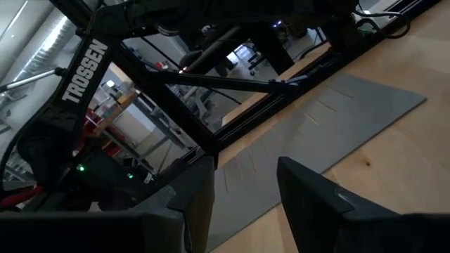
### I'm aiming for the grey divider sheet located at <358, 105>: left or right from here? Answer in a sentence.
That's right.

### how much further forward from fingertips to the grey divider sheet located at <358, 105>
Report lengths in cm. Answer in a sentence.
It's 22.9 centimetres.

